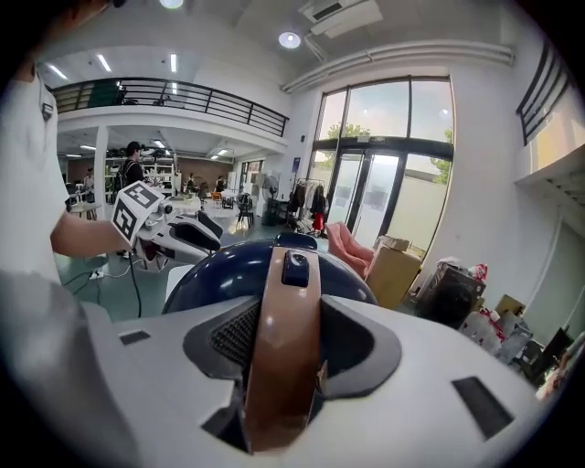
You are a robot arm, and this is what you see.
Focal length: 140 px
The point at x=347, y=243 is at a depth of 2.07m.
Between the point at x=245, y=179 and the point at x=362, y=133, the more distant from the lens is the point at x=245, y=179.
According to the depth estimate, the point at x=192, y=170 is 5.91m from the camera.
